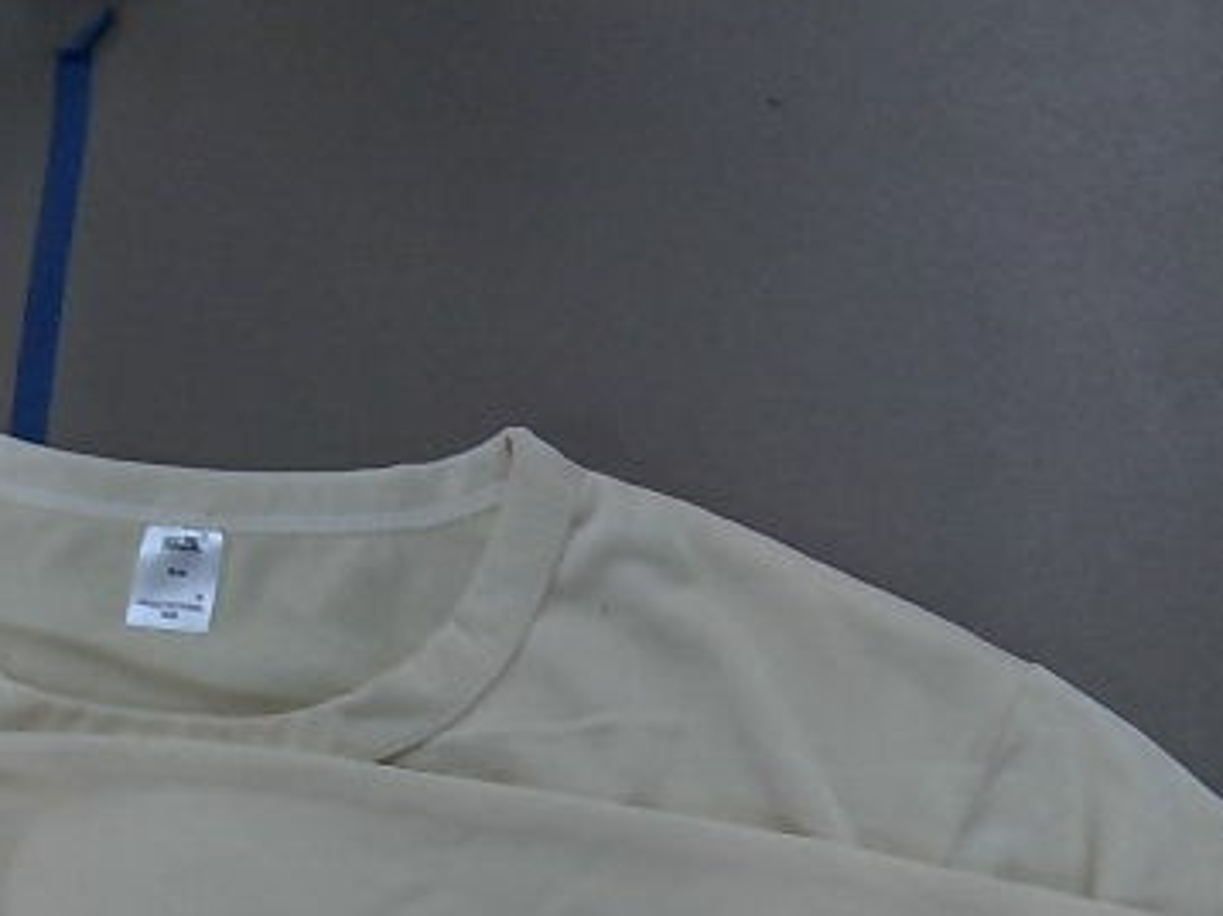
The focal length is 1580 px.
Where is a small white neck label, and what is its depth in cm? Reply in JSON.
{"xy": [175, 558], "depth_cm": 38.7}
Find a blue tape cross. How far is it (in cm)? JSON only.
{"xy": [70, 87], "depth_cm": 42.1}
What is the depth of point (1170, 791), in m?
0.34
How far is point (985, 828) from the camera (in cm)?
34.6
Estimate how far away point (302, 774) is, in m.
0.37
